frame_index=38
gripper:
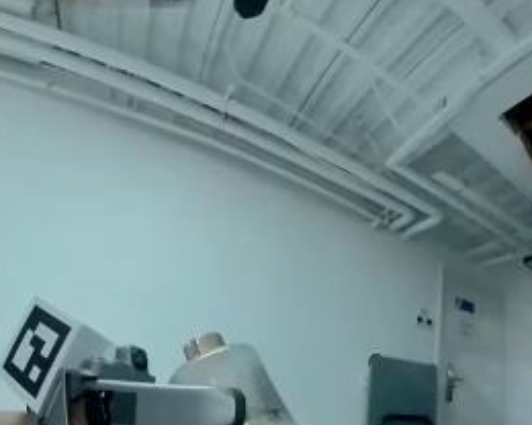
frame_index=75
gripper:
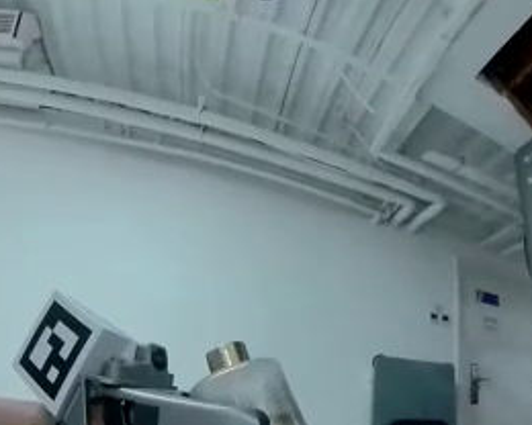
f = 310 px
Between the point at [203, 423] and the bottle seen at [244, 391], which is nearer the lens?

point at [203, 423]

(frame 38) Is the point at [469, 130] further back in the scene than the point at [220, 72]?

No.

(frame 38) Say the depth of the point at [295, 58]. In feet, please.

6.3

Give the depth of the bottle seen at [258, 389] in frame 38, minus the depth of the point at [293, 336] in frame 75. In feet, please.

-5.6

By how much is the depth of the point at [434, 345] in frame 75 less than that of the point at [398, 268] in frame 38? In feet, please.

1.7

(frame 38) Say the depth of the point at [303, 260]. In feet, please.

7.2

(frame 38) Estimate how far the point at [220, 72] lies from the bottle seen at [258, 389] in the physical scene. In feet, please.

7.5

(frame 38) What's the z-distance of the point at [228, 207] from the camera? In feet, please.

7.4

